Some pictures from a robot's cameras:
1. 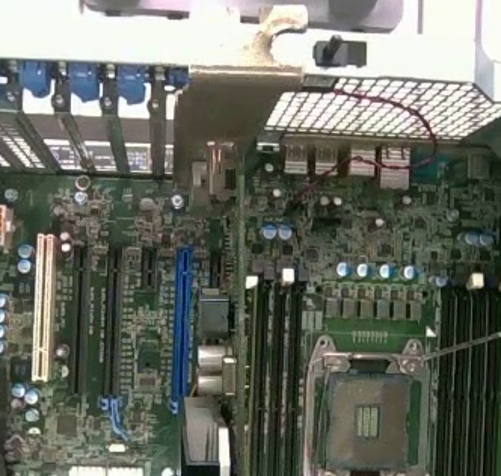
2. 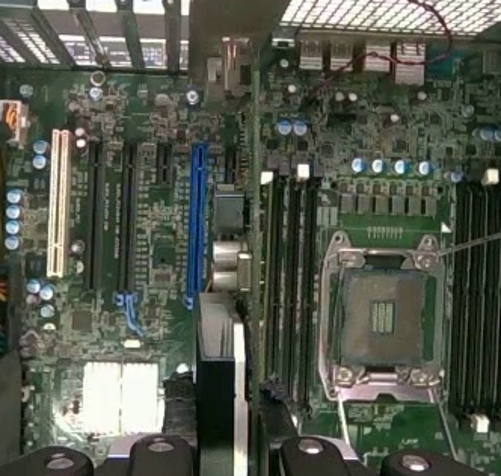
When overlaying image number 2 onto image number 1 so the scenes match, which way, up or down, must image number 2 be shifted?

down

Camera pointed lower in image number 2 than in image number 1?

yes

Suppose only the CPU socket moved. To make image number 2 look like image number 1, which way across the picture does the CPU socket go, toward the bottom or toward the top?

toward the bottom

